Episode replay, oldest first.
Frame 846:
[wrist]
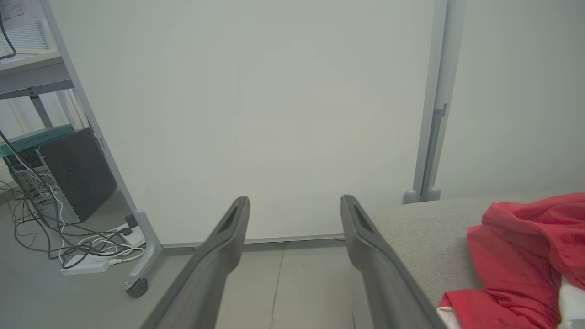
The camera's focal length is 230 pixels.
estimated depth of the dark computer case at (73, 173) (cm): 126.3
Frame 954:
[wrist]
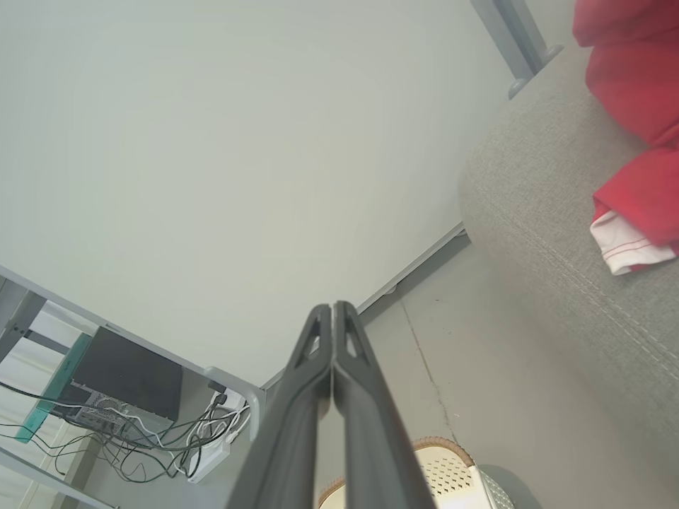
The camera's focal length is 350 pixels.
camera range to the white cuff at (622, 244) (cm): 20.7
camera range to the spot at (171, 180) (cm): 65.6
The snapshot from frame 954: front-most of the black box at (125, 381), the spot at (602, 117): spot at (602, 117)
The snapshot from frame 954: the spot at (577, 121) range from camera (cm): 30.0
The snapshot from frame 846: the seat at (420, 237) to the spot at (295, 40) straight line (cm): 52.8
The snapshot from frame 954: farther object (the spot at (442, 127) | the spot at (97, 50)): spot at (442, 127)
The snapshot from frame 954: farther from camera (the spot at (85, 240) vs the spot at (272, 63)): spot at (85, 240)
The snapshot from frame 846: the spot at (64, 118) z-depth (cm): 225.2
